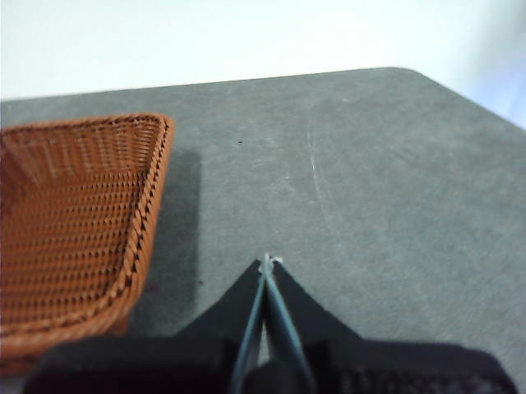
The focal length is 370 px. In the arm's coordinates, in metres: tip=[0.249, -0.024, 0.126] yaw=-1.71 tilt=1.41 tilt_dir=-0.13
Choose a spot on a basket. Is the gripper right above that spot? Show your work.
Basket: at (75, 222)
Where the gripper would land: below the picture
Gap right in the picture: about -0.182 m
Gap up in the picture: about 0.180 m
Picture right, in the arm's axes = (cos(yaw), sin(yaw)) = (cos(-1.71), sin(-1.71)) = (-0.139, -0.990)
Picture up, in the arm's axes = (-sin(yaw), cos(yaw)) = (0.990, -0.139)
Move = gap right * picture right + gap up * picture up = -0.182 * (-0.139, -0.990) + 0.180 * (0.990, -0.139) = (0.203, 0.155) m
Target = tip + move = (0.249, -0.024) + (0.203, 0.155) = (0.452, 0.131) m
Length of the move = sqrt(0.203^2 + 0.155^2) = 0.255 m
Lined up (within 0.02 m)? 0.255 >= 0.02, so no
